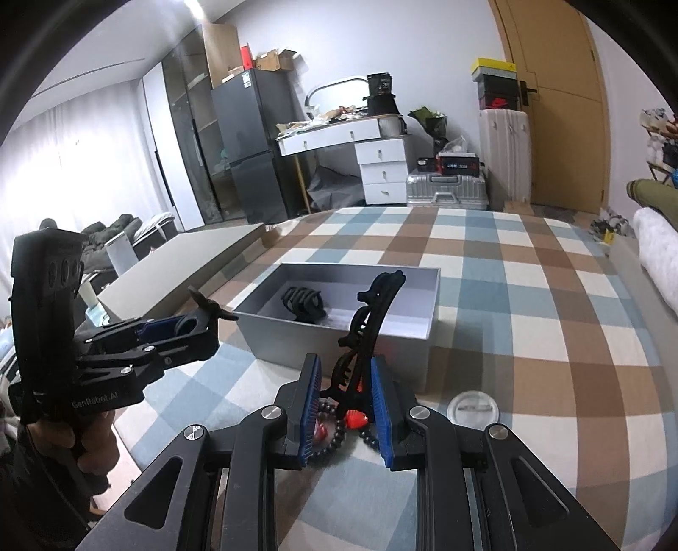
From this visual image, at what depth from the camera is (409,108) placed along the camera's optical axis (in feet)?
5.24

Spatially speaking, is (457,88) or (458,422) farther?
(457,88)

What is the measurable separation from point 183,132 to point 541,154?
3.35 metres

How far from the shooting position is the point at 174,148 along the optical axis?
6.932 feet

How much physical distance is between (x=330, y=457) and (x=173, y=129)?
3242mm

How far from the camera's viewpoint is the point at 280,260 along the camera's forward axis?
1.537ft

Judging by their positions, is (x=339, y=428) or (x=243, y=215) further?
(x=243, y=215)

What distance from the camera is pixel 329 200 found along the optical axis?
194.1 cm

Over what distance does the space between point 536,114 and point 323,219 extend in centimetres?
198.2

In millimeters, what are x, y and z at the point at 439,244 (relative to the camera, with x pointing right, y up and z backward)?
(156, 84, -413)

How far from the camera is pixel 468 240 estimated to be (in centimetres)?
41.1

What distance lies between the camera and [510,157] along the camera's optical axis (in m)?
1.18

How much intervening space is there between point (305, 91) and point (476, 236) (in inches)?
90.83

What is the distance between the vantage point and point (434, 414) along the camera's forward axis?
0.251 feet

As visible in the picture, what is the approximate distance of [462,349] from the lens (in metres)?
0.23

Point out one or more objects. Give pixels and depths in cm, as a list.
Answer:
- red badge (355,419): 17.8 cm
- white badge (475,409): 17.5 cm
- bedspread (529,339): 21.7 cm

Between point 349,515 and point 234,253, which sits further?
point 234,253

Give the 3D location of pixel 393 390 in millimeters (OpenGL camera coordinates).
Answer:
(18, -36, -93)
